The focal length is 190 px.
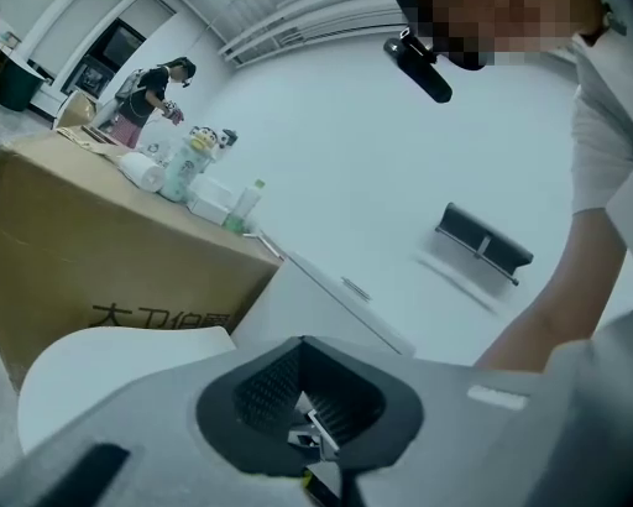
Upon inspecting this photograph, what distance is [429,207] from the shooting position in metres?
0.593

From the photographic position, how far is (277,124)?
1109mm

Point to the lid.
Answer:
(105, 366)

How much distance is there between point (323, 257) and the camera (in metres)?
0.711

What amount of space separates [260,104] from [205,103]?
1.830m

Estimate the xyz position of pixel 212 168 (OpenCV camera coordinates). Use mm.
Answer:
(-864, -713, 1332)

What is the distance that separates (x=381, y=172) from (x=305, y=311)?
0.610 m

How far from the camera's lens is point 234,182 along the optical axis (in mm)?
1112

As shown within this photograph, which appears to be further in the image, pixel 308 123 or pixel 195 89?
pixel 195 89

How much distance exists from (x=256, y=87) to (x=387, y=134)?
5.869 feet

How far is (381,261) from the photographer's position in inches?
24.37

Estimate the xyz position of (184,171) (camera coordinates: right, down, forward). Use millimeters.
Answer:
(-319, -202, 368)

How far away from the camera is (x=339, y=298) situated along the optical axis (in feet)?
1.242

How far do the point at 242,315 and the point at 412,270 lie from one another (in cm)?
54.7

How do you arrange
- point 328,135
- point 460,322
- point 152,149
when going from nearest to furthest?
1. point 152,149
2. point 460,322
3. point 328,135

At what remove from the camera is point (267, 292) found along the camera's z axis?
0.466 meters

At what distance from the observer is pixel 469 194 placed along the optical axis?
1.770ft

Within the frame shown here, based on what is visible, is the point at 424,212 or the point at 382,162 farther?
the point at 382,162
